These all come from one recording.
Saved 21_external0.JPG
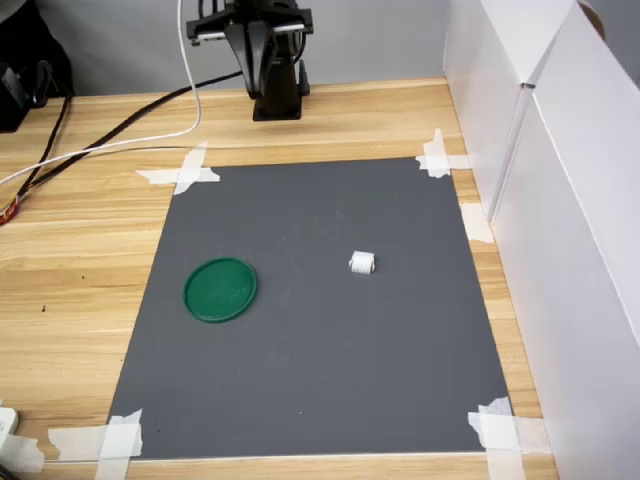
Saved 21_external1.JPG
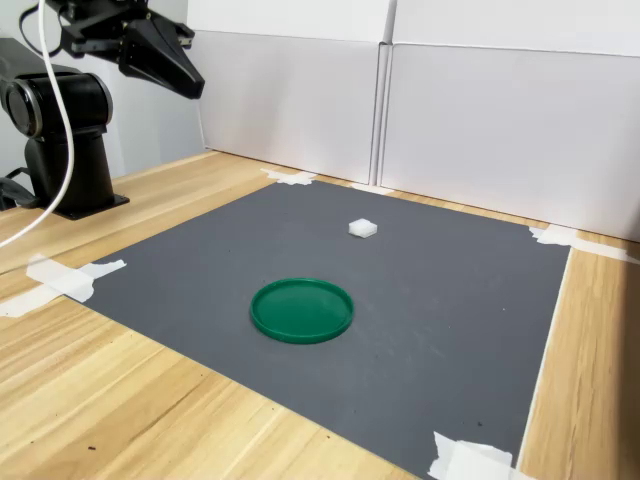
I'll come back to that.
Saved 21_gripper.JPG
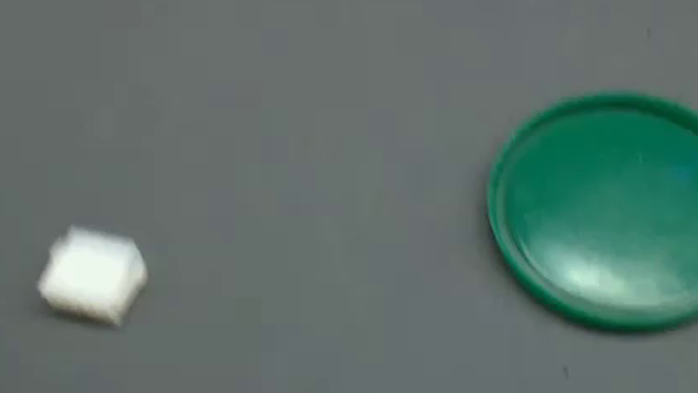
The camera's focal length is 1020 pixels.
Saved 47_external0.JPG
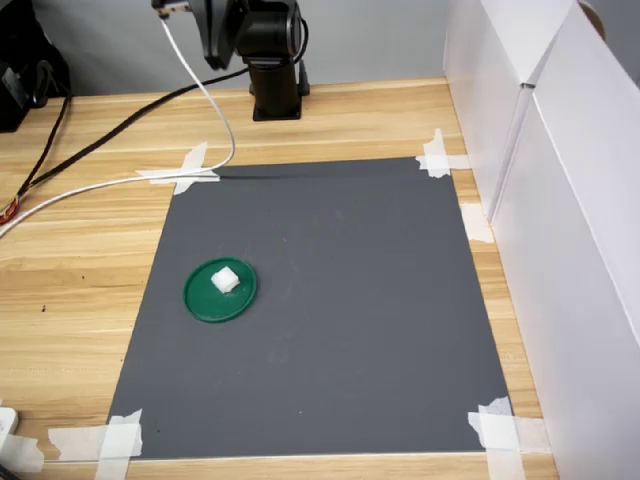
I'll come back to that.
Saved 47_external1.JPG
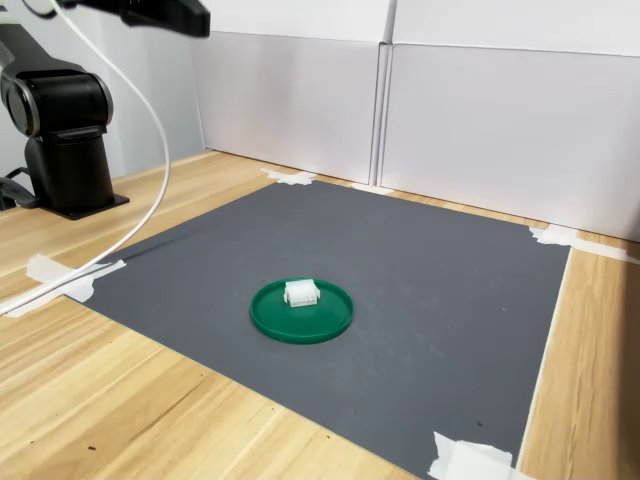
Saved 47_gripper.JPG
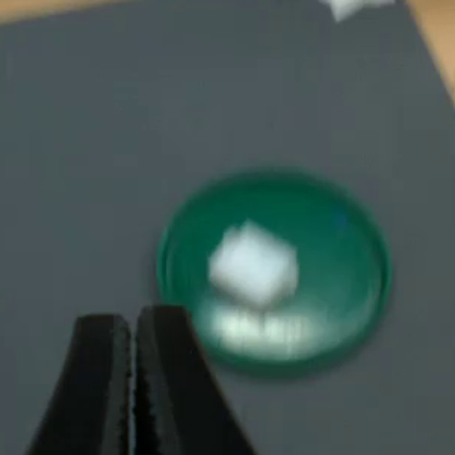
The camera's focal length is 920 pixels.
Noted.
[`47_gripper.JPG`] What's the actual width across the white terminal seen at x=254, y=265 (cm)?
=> 3.2
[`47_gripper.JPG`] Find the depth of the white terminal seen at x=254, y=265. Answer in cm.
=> 33.7
